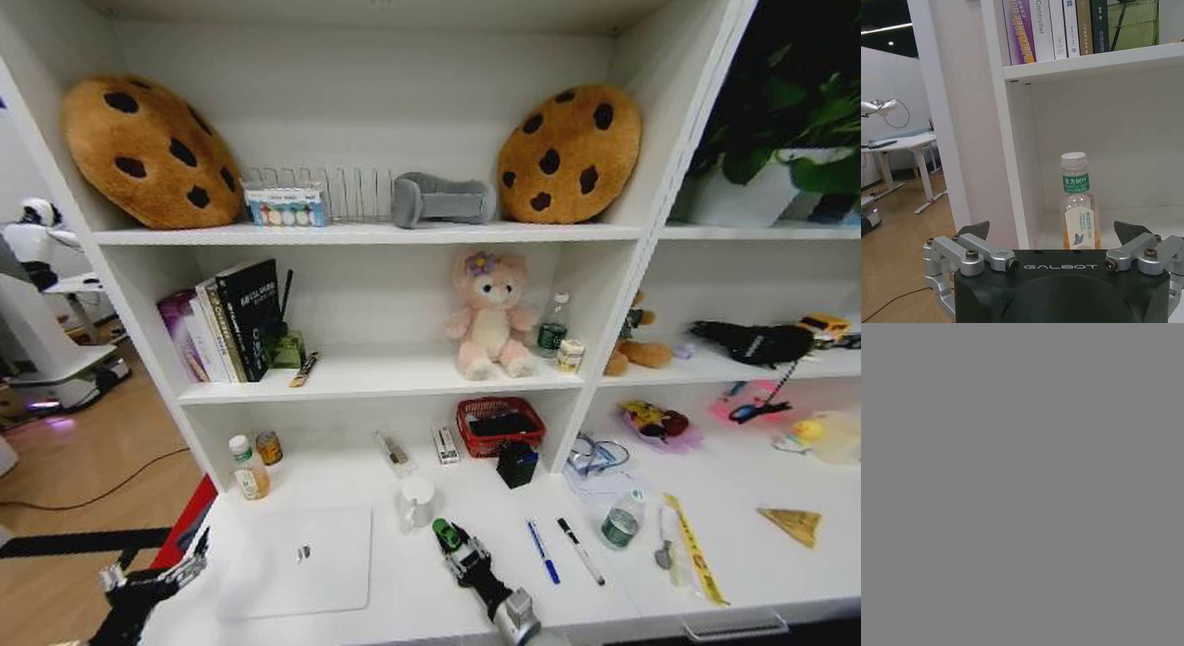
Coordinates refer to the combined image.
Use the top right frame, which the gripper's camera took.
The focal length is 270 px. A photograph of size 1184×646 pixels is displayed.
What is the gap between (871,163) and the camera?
12.678 feet

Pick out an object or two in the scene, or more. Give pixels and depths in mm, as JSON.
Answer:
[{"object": "bottle", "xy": [1079, 202], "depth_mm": 403}]

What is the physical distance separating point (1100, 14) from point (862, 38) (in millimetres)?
6679

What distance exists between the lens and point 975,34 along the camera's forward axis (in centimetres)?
62.3

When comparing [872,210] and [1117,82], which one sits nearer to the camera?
[1117,82]

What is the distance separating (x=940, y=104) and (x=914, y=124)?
4549 millimetres

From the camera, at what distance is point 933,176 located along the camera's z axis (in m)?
4.183

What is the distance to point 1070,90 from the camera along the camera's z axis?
2.005ft

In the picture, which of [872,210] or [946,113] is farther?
[872,210]

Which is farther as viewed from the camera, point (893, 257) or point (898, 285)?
point (893, 257)

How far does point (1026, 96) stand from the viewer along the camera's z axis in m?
0.568

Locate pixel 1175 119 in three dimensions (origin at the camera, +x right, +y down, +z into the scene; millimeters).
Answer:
(347, -95, 582)

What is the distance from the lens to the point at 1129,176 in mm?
633

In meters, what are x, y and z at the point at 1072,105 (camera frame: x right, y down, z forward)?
(0.117, -0.131, 0.619)

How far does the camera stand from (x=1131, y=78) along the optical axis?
0.580 meters

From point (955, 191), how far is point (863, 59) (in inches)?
168.52

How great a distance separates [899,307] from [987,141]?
4.353 ft

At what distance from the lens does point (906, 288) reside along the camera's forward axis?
1.655 metres
